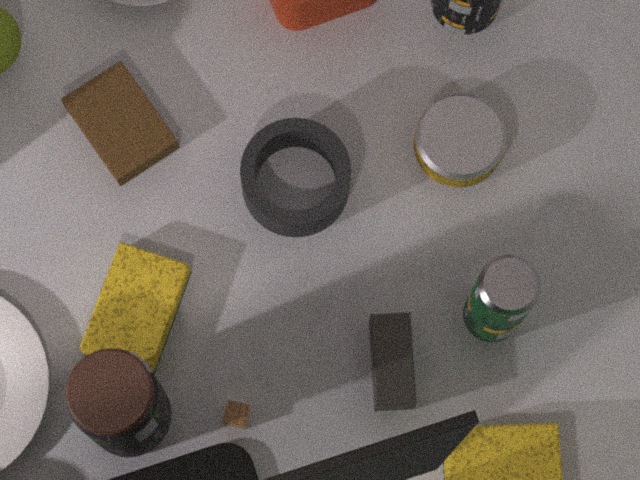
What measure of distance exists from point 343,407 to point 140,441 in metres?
0.199

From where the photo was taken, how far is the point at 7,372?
1.359 metres

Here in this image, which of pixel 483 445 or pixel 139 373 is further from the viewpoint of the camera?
pixel 483 445

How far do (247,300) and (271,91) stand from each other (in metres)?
0.207

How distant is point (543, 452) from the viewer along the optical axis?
1313mm

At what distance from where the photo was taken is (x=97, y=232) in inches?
55.02

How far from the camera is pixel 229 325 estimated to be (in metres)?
1.377

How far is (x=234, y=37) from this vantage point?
144.7 cm

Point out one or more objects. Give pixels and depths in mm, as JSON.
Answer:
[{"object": "jar", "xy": [118, 402], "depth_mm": 1204}, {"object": "sponge", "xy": [137, 304], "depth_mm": 1354}]

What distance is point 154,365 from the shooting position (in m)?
1.346

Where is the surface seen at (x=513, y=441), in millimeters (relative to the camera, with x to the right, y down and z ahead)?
(171, 178, 1315)

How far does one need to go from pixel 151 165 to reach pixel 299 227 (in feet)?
0.525

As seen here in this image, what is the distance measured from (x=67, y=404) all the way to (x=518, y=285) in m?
0.386

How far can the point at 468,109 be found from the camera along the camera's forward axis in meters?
1.394

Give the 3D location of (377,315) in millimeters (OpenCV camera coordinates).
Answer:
(52, 68, 1342)

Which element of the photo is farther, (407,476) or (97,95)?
(97,95)

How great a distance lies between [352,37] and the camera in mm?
1449
